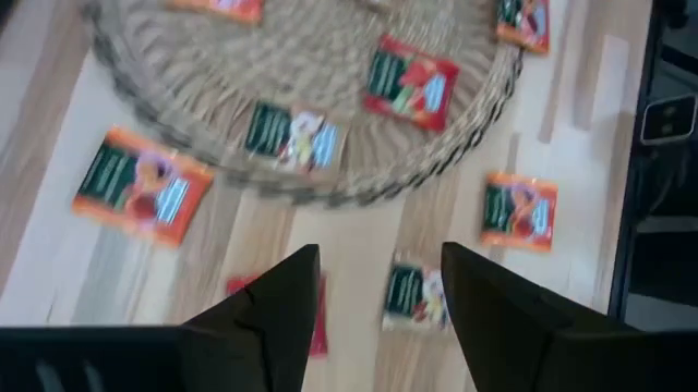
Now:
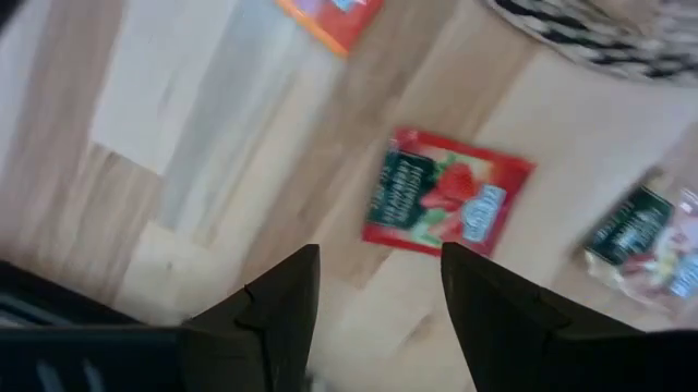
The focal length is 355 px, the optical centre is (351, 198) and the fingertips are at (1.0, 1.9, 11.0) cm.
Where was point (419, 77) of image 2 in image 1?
[231, 245]
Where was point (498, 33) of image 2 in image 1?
[269, 207]
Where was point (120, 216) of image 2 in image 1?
out of view
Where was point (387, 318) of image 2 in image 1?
out of view
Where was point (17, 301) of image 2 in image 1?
out of view
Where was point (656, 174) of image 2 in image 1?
[398, 253]
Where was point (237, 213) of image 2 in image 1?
out of view
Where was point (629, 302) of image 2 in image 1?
[433, 339]
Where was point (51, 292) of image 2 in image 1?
out of view
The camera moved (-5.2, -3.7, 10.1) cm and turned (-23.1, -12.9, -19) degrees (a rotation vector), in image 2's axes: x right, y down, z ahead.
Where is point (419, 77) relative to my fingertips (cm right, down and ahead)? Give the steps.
Same point in image 1: (231, 245)
Lens distortion: small
Without the rotation = (231, 245) rotated by (23.1, 12.9, 19) degrees = (327, 73)
Parallax in x = 327 - 419 = -92 px
Pixels from centre = 327 - 351 = -24 px
Depth = (focal length * move right - pixels from centre * move ahead) / parallax = (355 * (-5.2) - (-24) * 10.1) / (-92) = (-1846 - (-242.4)) / (-92) = -1603.6 / (-92) = 17.4 cm
Right of the camera = (x - centre x) * depth / focal length = (419 - 351) * 17.4 / 355 = 3.3 cm
Down from the camera = (y - centre y) * depth / focal length = (77 - 198) * 17.4 / 355 = -5.9 cm
Offset = (right, down, depth) - fingertips = (3.3, -5.9, 17.4) - (1.0, 1.9, 11.0) = (2.3, -7.8, 6.4) cm
Between the fingers? no
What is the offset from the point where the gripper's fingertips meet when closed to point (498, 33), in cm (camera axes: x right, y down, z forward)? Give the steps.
Same point in image 1: (269, 207)
Lens distortion: small
Without the rotation = (269, 207) rotated by (23.1, 12.9, 19) degrees = (373, 45)
Parallax in x = 373 - 498 = -125 px
Pixels from centre = 373 - 351 = 22 px
Depth = (focal length * move right - pixels from centre * move ahead) / parallax = (355 * (-5.2) - 22 * 10.1) / (-125) = (-1846 - 222.2) / (-125) = -2068.2 / (-125) = 16.5 cm
Right of the camera ~ 7.0 cm
Down from the camera ~ -7.8 cm
Offset = (right, down, depth) - fingertips = (7.0, -7.8, 16.5) - (1.0, 1.9, 11.0) = (6.0, -9.7, 5.5) cm
Between the fingers? no
